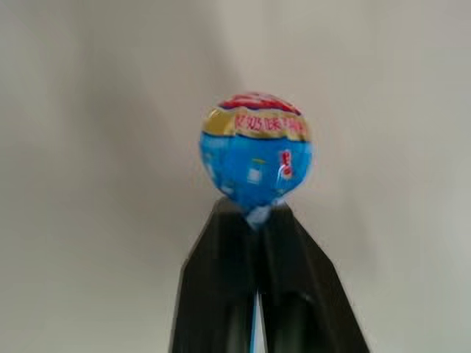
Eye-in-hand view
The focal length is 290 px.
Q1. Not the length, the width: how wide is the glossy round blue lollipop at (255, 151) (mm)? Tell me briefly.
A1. Measured across, the glossy round blue lollipop at (255, 151) comes to 30 mm.

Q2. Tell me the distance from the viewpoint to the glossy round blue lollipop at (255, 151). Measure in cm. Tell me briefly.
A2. The glossy round blue lollipop at (255, 151) lies at roughly 6.9 cm from the camera.

